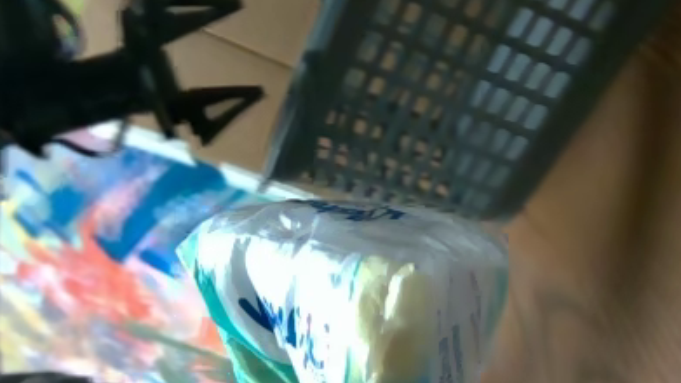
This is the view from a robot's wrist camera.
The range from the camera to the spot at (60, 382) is 0.478m.
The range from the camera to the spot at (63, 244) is 1.087m.
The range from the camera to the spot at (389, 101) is 0.537m.
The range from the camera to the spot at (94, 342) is 1.187m.
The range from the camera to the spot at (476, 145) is 0.568m.
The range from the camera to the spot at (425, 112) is 0.546m.
